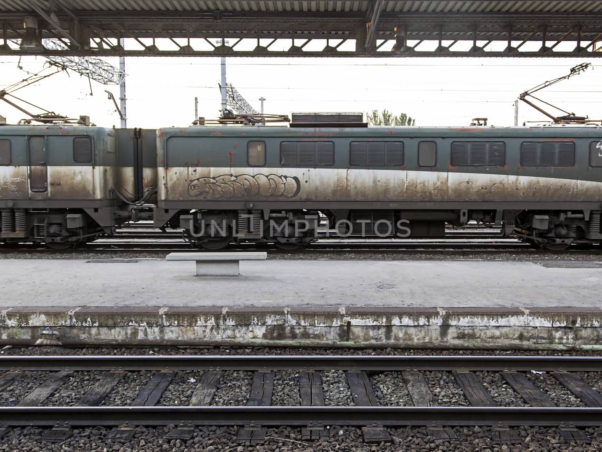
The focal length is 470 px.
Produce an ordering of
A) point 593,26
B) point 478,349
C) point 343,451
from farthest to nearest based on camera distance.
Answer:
point 593,26 → point 478,349 → point 343,451

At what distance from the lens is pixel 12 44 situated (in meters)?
15.6

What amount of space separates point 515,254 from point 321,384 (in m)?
8.78

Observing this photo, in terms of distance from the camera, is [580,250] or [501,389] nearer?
[501,389]

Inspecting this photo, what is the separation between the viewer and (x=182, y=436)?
3.75 m

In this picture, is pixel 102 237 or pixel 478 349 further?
pixel 102 237

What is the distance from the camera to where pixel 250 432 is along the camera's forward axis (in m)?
3.83

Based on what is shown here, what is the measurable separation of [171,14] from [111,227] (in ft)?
19.4

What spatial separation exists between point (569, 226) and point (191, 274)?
10.0 m

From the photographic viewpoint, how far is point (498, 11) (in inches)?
365

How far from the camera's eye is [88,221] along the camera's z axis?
498 inches

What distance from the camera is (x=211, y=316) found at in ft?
18.9

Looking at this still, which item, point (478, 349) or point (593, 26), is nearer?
point (478, 349)

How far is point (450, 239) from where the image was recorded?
14894 millimetres

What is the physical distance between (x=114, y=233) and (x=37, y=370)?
8.89 meters

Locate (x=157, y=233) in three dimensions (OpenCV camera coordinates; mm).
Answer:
(-5052, 253, 16503)

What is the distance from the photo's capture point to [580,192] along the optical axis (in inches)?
479

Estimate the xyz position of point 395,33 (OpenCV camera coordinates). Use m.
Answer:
(1.99, -4.04, 9.88)

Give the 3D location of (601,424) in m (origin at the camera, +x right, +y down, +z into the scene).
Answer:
(2.52, 1.66, 3.95)

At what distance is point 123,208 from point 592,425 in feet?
39.1

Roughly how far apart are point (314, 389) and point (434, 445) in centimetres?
133

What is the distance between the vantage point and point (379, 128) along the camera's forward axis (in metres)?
12.3

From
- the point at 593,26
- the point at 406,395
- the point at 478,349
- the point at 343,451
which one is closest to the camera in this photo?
the point at 343,451
